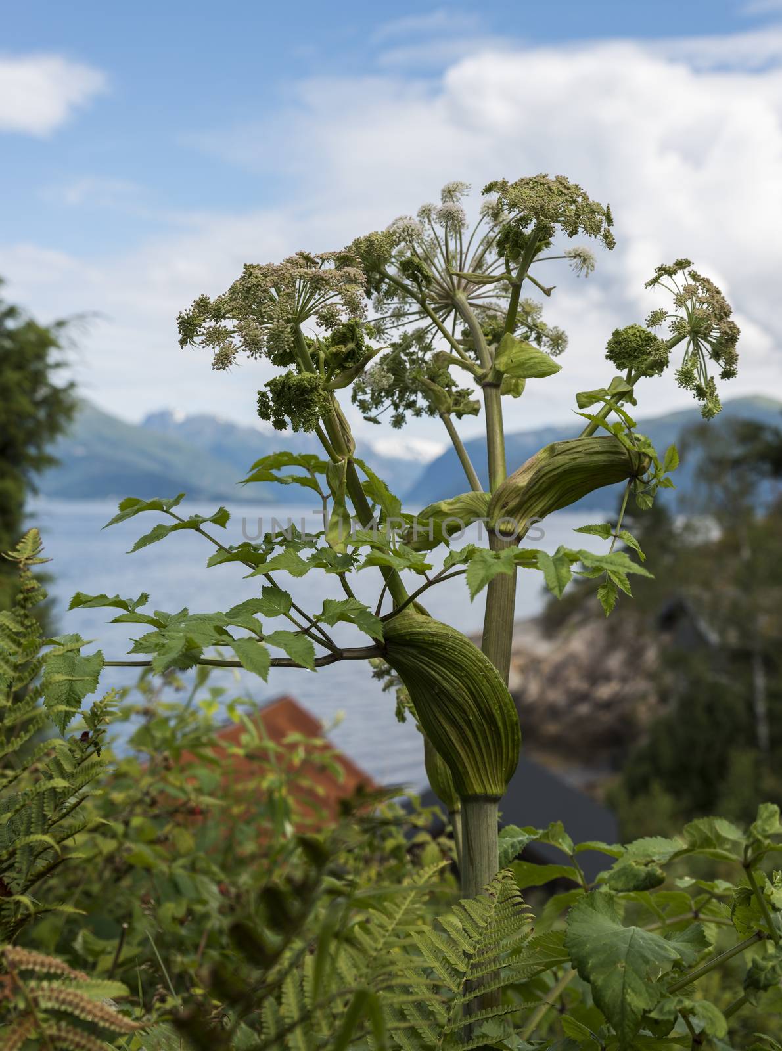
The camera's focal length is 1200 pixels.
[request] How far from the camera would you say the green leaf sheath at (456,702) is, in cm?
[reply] about 93.7 centimetres
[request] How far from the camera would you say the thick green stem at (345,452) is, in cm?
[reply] about 97.6 centimetres
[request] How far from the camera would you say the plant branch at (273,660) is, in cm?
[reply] about 92.4 centimetres
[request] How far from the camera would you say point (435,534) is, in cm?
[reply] about 99.5 centimetres
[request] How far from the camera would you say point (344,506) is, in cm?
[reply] about 96.1 centimetres
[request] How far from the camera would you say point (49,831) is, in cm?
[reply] about 87.3 centimetres
